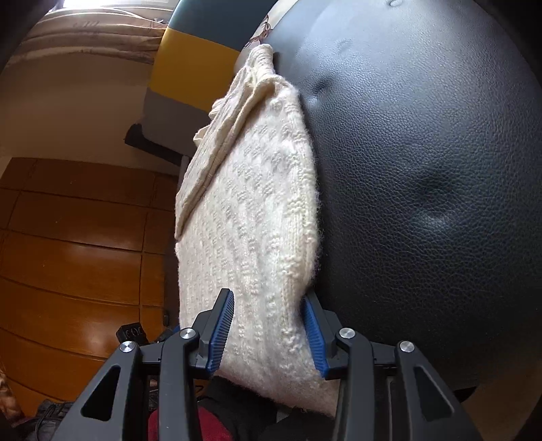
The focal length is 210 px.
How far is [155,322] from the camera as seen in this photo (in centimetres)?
119.9

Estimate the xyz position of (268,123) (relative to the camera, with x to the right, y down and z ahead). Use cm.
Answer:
(0.2, -11.9, 19.6)

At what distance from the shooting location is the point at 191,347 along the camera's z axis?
71 millimetres

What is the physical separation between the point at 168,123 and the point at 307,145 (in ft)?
3.965

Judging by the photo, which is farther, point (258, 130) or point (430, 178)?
point (258, 130)

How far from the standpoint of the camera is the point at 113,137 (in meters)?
1.170

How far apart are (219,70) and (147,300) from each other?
144.9 centimetres

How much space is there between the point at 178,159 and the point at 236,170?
1271 mm

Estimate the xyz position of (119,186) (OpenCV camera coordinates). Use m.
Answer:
(-1.241, -0.431, 1.394)

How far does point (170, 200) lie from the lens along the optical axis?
1615 millimetres

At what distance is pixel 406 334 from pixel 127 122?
1730 mm

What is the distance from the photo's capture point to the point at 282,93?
0.574ft

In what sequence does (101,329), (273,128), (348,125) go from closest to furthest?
(348,125) → (273,128) → (101,329)

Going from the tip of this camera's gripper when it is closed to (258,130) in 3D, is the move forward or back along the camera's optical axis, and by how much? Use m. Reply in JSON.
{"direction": "forward", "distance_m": 0.084}

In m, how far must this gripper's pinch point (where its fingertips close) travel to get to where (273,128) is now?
0.156

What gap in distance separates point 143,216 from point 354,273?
5.525 ft

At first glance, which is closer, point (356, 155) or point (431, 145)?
point (431, 145)

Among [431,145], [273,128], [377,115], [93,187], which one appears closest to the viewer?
[431,145]

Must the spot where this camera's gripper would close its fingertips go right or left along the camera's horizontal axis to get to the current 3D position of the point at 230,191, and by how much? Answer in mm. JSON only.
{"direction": "left", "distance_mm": 48}

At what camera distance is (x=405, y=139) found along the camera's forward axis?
3.34 inches

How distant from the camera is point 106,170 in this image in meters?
1.365

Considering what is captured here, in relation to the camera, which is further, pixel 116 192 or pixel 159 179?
pixel 159 179

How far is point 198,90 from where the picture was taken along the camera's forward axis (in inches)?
32.23

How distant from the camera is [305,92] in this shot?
0.166m

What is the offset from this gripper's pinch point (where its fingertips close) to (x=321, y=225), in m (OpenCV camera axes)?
(0.036, -0.044, 0.008)

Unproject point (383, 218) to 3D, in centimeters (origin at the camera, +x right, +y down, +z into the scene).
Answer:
(6.1, -1.0, 9.7)

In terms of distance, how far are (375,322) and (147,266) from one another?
1.545 m
